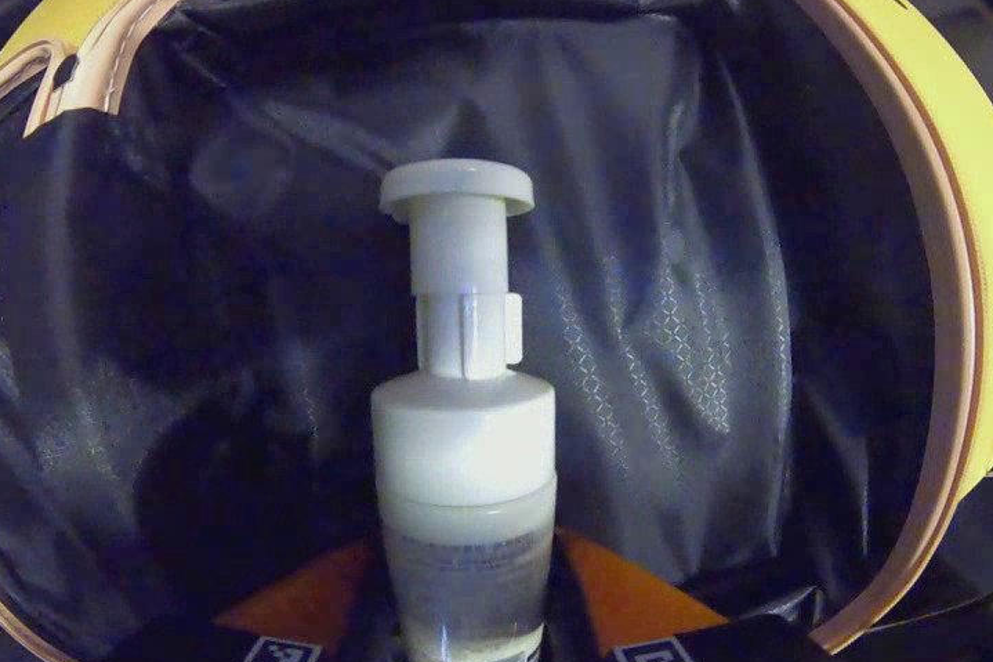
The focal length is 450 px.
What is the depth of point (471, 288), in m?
0.09
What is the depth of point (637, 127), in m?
0.14
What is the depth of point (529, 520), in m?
0.09
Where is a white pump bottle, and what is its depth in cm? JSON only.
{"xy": [463, 420], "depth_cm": 8.6}
